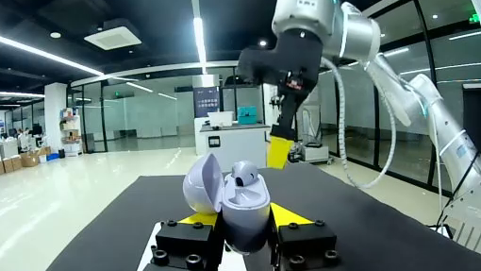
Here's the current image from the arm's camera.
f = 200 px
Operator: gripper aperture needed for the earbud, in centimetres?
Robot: about 1.5 cm
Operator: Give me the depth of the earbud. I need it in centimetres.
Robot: about 11.2 cm
